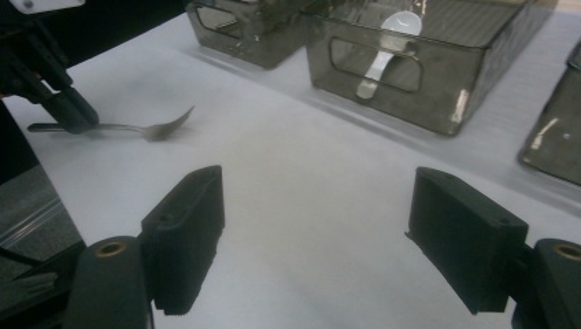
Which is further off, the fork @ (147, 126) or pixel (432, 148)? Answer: Probably the fork @ (147, 126).
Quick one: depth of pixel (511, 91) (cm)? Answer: Pixel (511, 91) sits about 26.1 centimetres away.
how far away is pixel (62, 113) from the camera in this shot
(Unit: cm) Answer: Depth: 28.4 centimetres.
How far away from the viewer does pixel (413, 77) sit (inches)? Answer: 8.8 inches from the camera.
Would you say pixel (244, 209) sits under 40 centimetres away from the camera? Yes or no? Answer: yes
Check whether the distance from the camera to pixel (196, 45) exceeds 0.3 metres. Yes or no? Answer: yes
